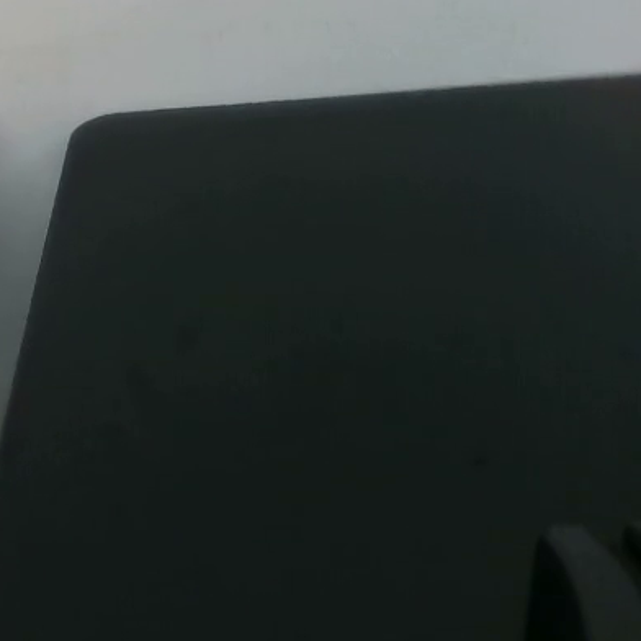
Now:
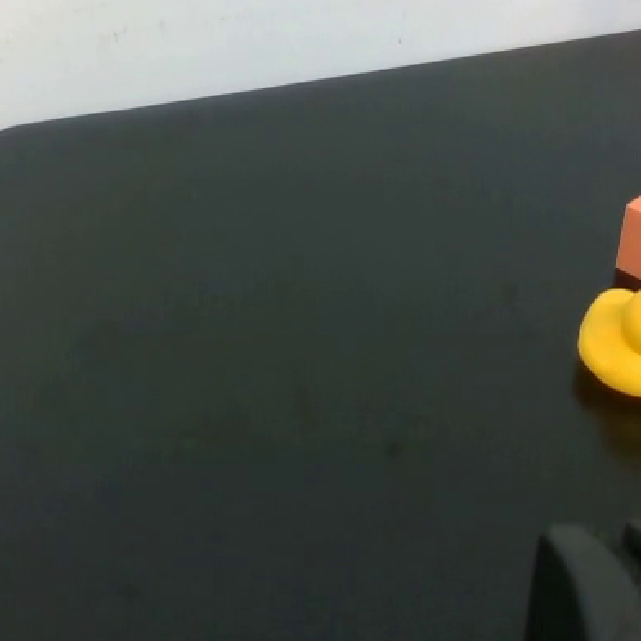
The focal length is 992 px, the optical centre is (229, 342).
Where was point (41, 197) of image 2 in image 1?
[135, 185]
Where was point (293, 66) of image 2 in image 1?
[394, 74]
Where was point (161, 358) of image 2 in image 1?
[244, 351]
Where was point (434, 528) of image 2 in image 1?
[513, 544]
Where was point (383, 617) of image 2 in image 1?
[456, 627]
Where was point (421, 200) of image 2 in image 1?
[517, 215]
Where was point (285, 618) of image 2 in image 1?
[355, 619]
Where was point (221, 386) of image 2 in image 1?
[303, 384]
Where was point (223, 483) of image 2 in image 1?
[299, 479]
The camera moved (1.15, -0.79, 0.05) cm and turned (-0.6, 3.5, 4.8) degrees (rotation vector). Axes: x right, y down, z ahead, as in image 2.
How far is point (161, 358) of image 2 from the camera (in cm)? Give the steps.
Match in image 1: (244, 351)
Lens distortion: small
With the camera's turn undone = (244, 351) rotated by (0.6, -3.5, -4.8) degrees = (184, 342)
Shift in x = 184 - 161 = 23 px
Pixels from centre = 184 - 229 = -45 px
Depth = (focal length · move right - pixels from centre · move ahead) / shift = (992 · 1.15 - (-45) · 0.05) / 23 = (1140.8 - (-2.25)) / 23 = 1143.05 / 23 = 49.7 cm
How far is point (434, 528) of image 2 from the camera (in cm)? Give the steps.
Match in image 1: (513, 544)
Lens distortion: small
With the camera's turn undone = (513, 544) rotated by (0.6, -3.5, -4.8) degrees = (463, 509)
Shift in x = 463 - 434 = 29 px
Pixels from centre = 463 - 229 = 234 px
Depth = (focal length · move right - pixels from centre · move ahead) / shift = (992 · 1.15 - 234 · 0.05) / 29 = (1140.8 - 11.7) / 29 = 1129.1 / 29 = 38.9 cm
